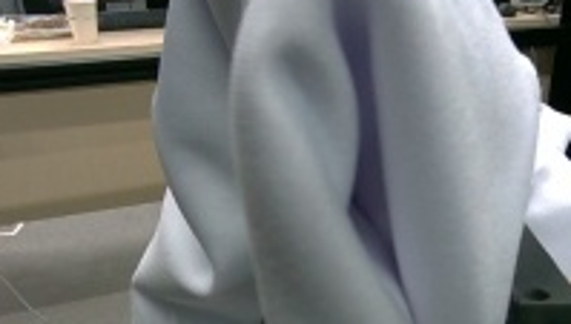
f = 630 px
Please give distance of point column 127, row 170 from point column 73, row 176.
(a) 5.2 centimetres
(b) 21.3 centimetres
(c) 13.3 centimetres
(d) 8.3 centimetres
(c) 13.3 centimetres
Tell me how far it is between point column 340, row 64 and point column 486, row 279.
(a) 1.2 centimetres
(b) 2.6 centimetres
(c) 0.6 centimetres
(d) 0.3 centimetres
(b) 2.6 centimetres
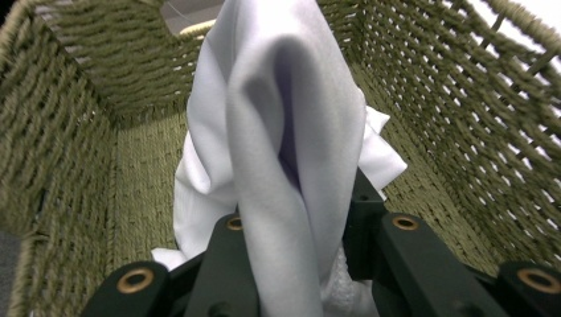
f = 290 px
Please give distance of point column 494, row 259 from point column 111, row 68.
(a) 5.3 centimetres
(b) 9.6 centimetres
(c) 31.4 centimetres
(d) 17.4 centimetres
(c) 31.4 centimetres
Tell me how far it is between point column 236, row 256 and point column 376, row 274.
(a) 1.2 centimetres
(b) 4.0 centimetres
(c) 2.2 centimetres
(b) 4.0 centimetres
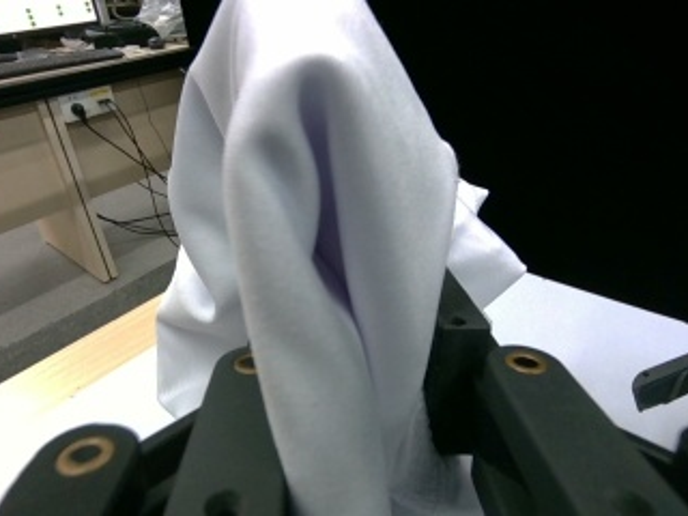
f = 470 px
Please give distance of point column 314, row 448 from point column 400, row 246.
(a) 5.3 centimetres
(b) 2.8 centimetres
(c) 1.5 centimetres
(b) 2.8 centimetres
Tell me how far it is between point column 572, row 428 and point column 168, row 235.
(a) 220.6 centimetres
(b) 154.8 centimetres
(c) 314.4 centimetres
(a) 220.6 centimetres
